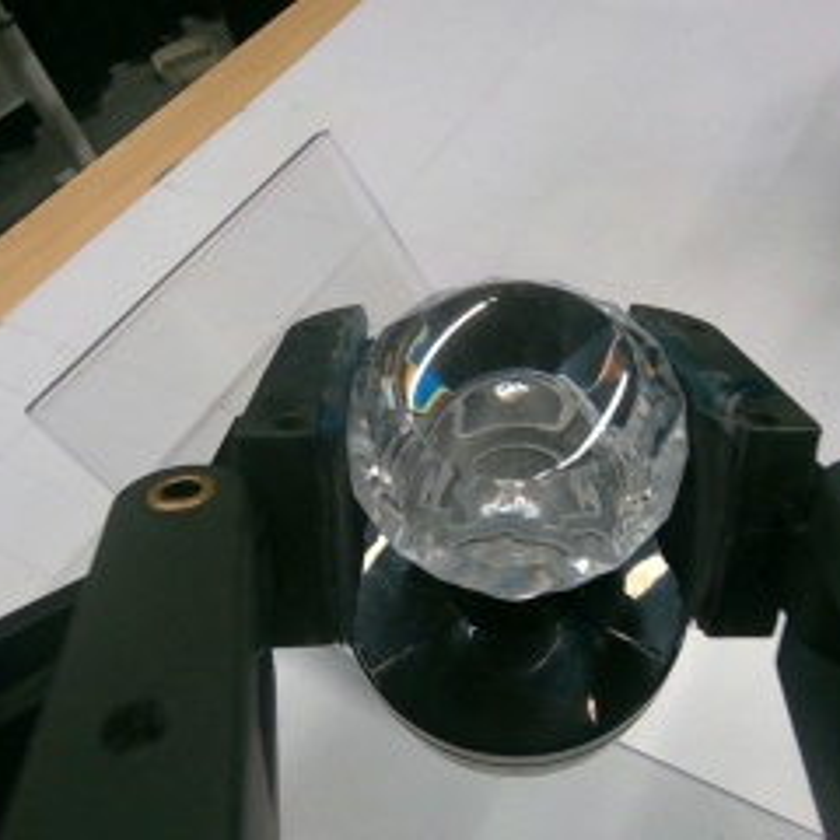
1. Before I do anything, I need to know how wide the stamp at x=512, y=442 is. Use cm.
3.4 cm
2. The stamp at x=512, y=442, length end to end? Use cm.
6.4 cm
